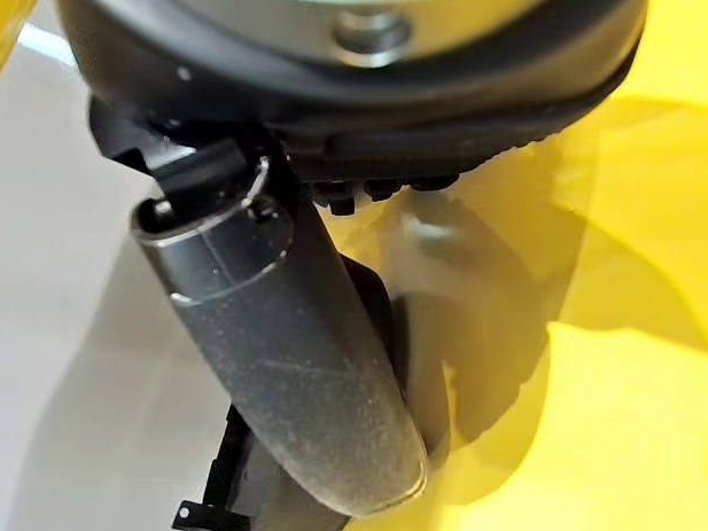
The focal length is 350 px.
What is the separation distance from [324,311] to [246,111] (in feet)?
0.12

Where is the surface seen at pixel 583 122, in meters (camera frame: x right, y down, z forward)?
(0.073, -0.046, 0.113)

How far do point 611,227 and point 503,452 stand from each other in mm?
70

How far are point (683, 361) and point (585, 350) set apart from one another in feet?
0.07

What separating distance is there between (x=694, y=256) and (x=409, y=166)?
6.8 centimetres

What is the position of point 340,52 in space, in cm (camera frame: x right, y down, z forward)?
(-0.2, -2.8, 4.7)

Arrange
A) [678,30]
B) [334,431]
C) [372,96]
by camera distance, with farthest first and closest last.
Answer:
[678,30] > [334,431] > [372,96]

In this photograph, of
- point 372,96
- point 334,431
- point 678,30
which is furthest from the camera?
point 678,30

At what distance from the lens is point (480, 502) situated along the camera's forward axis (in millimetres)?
99

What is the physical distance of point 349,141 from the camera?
60 millimetres

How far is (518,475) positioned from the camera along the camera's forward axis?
3.64 inches

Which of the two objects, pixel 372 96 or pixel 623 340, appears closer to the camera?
pixel 372 96

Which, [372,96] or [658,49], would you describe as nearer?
[372,96]

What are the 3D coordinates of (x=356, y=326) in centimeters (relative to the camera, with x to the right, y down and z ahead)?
(0.0, 1.2, 7.0)

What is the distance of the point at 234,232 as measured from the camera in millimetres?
55

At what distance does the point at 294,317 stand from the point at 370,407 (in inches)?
1.09

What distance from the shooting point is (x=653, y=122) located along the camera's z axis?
9.5 centimetres

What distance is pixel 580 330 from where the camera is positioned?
0.303 ft

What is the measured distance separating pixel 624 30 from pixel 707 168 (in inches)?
2.27

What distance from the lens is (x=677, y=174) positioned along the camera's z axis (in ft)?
0.28

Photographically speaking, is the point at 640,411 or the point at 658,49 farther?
the point at 658,49

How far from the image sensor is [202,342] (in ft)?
0.20

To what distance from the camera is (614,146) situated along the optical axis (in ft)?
0.34
